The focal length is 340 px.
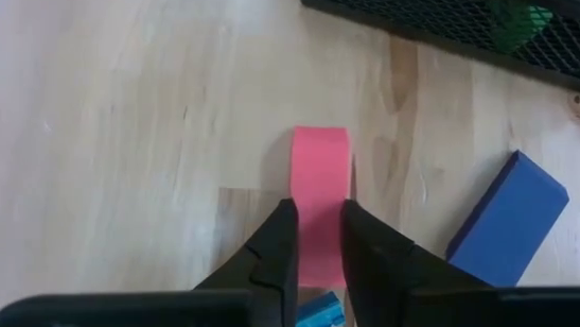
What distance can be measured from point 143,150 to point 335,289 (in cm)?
7.6

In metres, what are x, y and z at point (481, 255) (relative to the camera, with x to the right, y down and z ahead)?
(0.059, 0.028, 0.105)

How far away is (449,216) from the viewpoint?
113 millimetres

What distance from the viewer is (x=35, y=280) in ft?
0.341

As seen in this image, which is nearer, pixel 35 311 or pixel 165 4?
pixel 35 311

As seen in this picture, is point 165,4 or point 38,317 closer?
point 38,317

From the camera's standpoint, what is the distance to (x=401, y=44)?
123mm

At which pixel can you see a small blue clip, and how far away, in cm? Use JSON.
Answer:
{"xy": [317, 314], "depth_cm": 10.1}

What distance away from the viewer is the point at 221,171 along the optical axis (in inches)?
4.43

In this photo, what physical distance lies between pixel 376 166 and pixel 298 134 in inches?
1.14

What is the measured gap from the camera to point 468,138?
118 mm

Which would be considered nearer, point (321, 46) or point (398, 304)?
point (398, 304)

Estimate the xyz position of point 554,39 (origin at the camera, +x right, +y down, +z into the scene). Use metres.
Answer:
(0.083, -0.039, 0.105)

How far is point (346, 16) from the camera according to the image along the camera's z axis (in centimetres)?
12.3

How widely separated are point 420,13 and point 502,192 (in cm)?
6.4

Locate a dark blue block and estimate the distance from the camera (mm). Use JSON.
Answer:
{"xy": [507, 219], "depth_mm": 107}

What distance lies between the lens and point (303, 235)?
10.2 cm

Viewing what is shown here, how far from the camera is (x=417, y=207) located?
113 millimetres

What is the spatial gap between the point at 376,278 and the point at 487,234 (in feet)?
0.175
